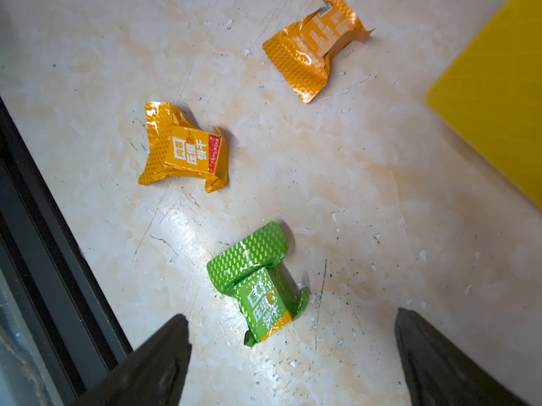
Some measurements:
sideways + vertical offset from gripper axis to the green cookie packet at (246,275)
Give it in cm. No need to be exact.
left: 4 cm; down: 4 cm
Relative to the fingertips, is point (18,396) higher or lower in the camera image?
lower
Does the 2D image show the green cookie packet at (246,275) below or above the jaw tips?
above
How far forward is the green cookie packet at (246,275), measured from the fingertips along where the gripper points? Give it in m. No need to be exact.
0.07 m
